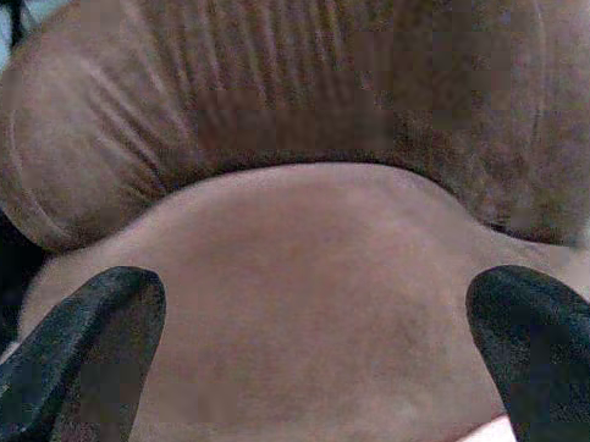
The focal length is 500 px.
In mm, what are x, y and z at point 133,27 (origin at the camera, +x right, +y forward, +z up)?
(-259, 809, 309)

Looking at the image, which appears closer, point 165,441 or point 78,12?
point 165,441

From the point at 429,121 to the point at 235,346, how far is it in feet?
1.340

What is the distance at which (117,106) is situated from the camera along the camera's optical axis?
812 millimetres

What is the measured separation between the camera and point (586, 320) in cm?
7.5

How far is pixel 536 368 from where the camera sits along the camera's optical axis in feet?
0.268

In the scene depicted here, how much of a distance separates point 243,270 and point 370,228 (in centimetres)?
17.7

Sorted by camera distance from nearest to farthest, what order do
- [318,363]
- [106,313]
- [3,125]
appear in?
[106,313], [318,363], [3,125]

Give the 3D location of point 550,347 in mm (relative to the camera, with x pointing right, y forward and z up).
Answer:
(40, 78, -20)

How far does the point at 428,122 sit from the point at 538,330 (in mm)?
667

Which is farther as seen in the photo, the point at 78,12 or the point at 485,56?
the point at 78,12

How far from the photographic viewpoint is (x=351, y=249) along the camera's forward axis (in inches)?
25.13

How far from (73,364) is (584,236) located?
706 mm

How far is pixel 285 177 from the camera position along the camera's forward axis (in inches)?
33.05

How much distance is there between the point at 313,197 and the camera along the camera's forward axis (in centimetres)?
76.4

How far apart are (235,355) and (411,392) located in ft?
0.622

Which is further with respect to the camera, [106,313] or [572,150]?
[572,150]

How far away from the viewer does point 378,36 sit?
0.744m

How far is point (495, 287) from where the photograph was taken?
98 millimetres

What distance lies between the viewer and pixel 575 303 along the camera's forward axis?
8.1cm

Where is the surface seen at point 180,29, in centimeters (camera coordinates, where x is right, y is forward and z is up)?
(-18.5, 81.3, 30.6)

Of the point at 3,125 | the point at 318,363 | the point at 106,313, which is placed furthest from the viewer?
the point at 3,125

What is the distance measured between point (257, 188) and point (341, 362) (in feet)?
1.253
